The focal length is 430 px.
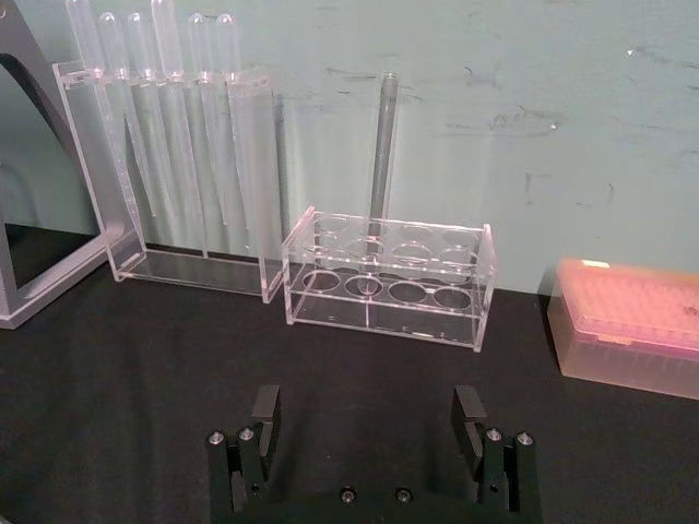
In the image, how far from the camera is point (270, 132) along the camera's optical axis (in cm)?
37.1

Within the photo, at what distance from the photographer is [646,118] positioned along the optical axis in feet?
1.001

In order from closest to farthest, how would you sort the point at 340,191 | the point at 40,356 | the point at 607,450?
the point at 607,450
the point at 40,356
the point at 340,191

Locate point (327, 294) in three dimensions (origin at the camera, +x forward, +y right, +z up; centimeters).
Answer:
(36.6, -1.7, -2.7)

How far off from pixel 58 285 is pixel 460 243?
355mm

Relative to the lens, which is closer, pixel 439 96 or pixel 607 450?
pixel 607 450

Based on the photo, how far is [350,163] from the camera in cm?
37.4

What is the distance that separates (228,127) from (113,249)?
15.5cm

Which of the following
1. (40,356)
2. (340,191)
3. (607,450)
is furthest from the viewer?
(340,191)

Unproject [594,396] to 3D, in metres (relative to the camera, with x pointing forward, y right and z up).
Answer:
(0.290, 0.169, -0.092)

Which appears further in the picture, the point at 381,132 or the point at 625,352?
the point at 381,132

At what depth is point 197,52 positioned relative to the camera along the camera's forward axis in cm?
30.6

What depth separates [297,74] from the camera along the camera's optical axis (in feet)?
1.138

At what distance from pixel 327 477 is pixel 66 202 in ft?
1.395

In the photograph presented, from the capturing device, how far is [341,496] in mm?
103

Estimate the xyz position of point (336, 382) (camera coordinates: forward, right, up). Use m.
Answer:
(0.298, -0.007, -0.084)

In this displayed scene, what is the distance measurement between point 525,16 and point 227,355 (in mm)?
319

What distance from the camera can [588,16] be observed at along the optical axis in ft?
0.931

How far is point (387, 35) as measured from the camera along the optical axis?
0.317 m

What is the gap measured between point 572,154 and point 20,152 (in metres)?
0.537

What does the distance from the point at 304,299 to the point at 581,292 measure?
0.217m

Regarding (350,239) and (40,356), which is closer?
(40,356)

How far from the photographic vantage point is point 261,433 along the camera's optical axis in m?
0.141
